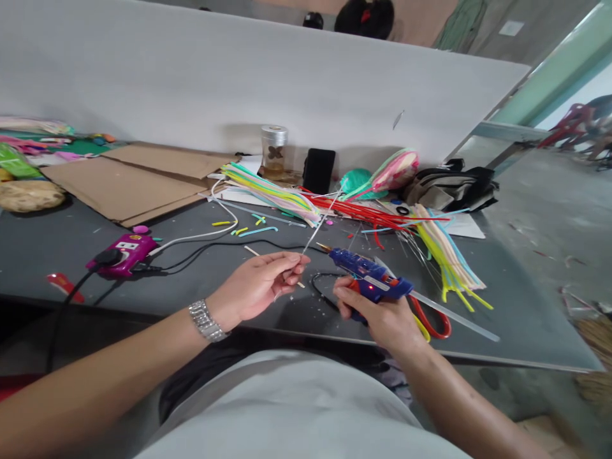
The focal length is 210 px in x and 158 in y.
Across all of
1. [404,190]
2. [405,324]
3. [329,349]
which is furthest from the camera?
[404,190]

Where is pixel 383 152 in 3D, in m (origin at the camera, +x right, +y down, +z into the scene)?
(0.235, -0.309, 0.629)

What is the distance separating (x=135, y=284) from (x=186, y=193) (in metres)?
0.301

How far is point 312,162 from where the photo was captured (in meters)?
0.576

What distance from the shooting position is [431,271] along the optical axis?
46.6 centimetres

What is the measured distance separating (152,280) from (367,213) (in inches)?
19.86

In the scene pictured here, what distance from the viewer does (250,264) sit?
0.268 m

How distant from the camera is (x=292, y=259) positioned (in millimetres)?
278

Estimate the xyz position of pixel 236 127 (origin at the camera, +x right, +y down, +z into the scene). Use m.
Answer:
(-0.212, -0.412, 0.628)

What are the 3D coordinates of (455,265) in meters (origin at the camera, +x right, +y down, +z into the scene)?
(0.322, 0.102, 0.452)

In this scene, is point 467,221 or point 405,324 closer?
point 405,324

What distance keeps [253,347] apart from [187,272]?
9.65 inches

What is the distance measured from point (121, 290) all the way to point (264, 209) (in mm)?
350

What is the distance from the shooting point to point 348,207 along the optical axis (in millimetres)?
565

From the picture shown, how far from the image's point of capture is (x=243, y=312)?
0.233 m

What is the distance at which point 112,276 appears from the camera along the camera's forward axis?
1.173 ft

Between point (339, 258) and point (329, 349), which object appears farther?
point (329, 349)

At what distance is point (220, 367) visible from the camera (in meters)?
0.384

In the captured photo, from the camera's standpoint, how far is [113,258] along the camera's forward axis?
345mm

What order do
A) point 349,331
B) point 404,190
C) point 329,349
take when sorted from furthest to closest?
point 404,190
point 329,349
point 349,331

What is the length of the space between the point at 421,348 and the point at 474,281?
11.87 inches

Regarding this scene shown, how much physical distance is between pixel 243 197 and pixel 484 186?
0.653 m
